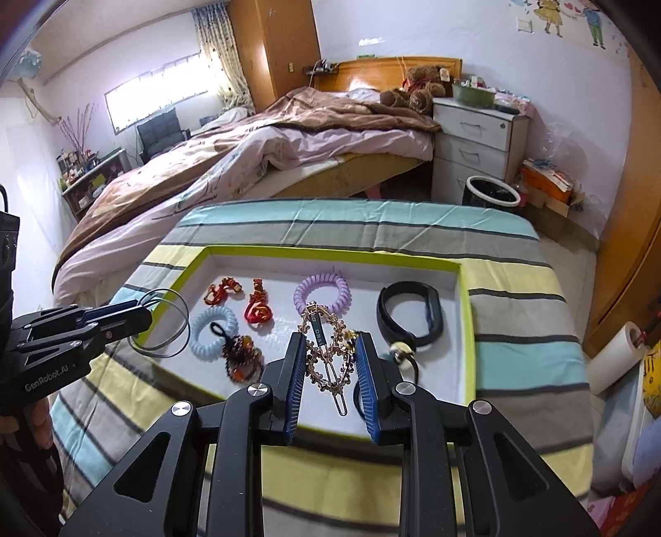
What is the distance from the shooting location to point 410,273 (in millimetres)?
223

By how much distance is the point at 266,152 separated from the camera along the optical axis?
71.0cm

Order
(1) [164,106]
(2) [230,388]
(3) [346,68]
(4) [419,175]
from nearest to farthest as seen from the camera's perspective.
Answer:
1. (2) [230,388]
2. (4) [419,175]
3. (3) [346,68]
4. (1) [164,106]

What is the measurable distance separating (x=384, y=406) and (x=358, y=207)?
303 millimetres

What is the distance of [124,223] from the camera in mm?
604

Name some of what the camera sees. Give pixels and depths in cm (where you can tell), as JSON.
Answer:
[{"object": "pale blue coil tie", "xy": [194, 345]}, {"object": "bed", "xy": [247, 144], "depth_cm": 66.8}, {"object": "purple coil tie", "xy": [322, 295]}, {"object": "gold beaded hair clip", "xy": [326, 351], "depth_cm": 13.1}, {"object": "bin", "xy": [491, 198]}, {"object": "paper roll", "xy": [615, 359]}]

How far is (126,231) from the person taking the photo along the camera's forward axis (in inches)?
21.29

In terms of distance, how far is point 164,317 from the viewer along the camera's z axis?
224 mm

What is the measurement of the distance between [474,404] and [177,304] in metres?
0.276

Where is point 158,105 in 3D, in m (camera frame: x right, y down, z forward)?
(-1.807, -1.831, 1.771)

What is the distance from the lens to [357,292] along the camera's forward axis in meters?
0.235

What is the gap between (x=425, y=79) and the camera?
98.4 cm

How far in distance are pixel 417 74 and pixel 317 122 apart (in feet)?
2.322

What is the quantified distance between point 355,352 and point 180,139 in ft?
8.849

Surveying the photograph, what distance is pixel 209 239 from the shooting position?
35.2cm

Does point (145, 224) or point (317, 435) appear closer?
point (317, 435)

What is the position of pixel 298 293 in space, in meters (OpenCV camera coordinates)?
(-0.028, 0.015, 0.235)

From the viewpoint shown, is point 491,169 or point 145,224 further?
point 491,169
